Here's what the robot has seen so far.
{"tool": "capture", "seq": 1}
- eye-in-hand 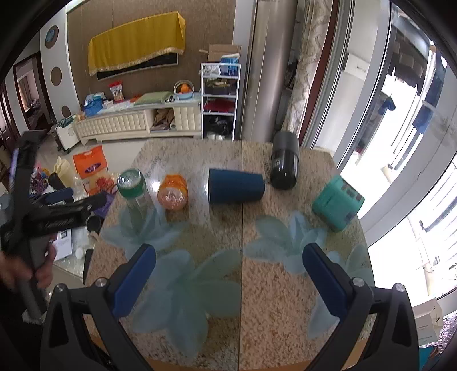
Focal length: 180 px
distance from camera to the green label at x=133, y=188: 315 millimetres
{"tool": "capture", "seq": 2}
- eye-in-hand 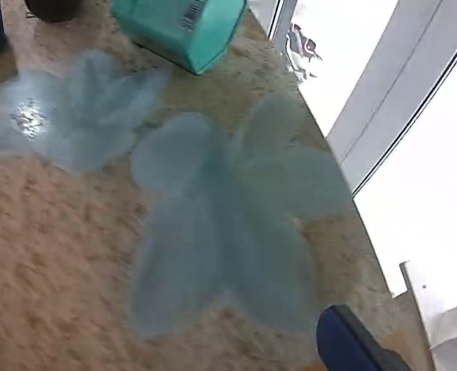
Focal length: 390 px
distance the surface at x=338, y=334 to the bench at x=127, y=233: 196 millimetres
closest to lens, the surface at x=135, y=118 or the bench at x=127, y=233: the bench at x=127, y=233
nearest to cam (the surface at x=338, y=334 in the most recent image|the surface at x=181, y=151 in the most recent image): the surface at x=338, y=334 in the most recent image
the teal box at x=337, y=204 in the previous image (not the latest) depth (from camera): 307 millimetres
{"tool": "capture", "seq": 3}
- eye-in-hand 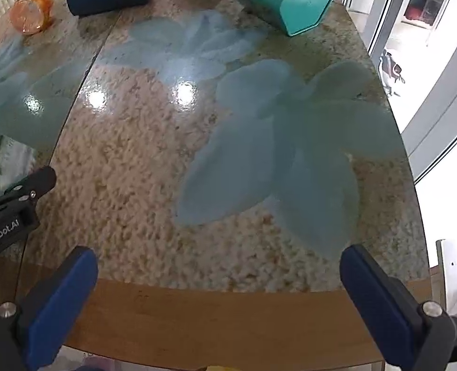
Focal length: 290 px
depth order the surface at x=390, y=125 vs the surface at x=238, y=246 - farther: the surface at x=390, y=125
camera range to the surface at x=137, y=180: 218 millimetres
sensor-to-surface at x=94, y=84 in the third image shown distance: 267 millimetres
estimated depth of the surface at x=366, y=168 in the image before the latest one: 944 millimetres
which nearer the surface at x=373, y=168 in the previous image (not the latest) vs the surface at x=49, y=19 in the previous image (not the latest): the surface at x=49, y=19 in the previous image (not the latest)
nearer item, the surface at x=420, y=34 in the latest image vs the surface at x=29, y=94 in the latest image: the surface at x=29, y=94 in the latest image
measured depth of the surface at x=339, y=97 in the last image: 260 millimetres
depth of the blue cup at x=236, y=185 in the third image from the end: 348 millimetres
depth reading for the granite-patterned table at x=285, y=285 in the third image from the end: 281 millimetres
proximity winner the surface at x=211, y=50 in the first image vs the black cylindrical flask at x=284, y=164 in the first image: the black cylindrical flask at x=284, y=164 in the first image
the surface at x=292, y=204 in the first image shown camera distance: 400 millimetres
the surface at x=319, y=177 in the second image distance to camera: 332 millimetres
